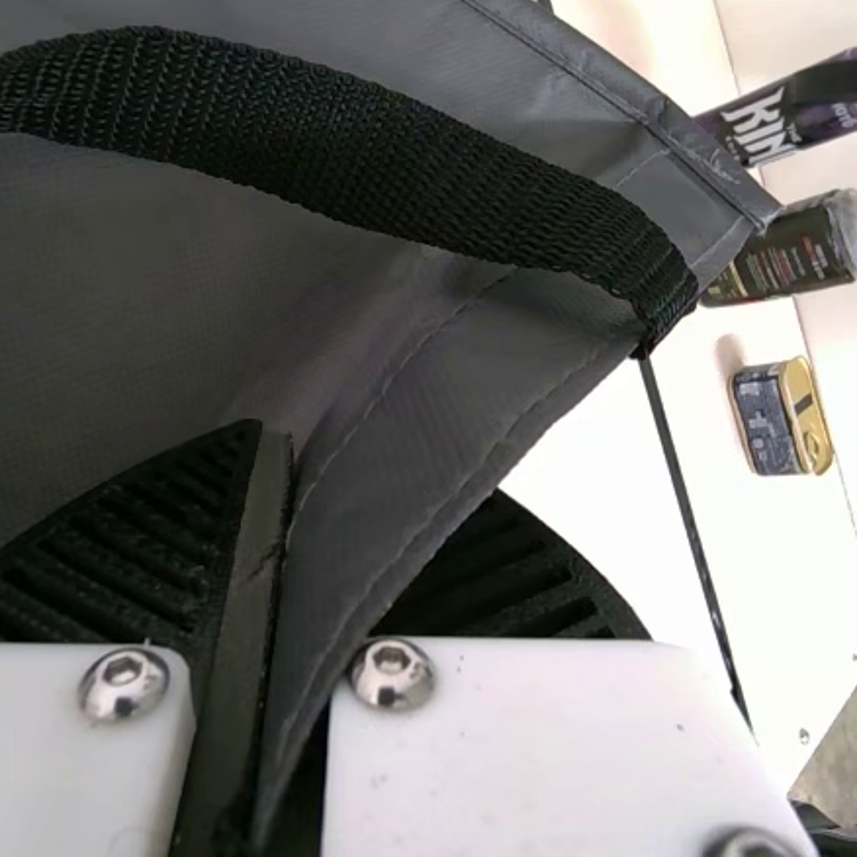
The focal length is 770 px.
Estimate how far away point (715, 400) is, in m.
0.642
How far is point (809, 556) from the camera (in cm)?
70.9
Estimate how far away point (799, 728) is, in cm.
64.9
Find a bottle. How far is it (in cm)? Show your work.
Position in the image: (824, 241)
Endpoints: (799, 201), (824, 286)
Span in the image = sqrt((824 - 799)^2 + (286 - 201)^2) = 89 px
Actual span ≈ 6.7 cm
Distance from the camera = focal length * actual span / span in the image = 770 * 6.7 / 89 = 58.0 cm
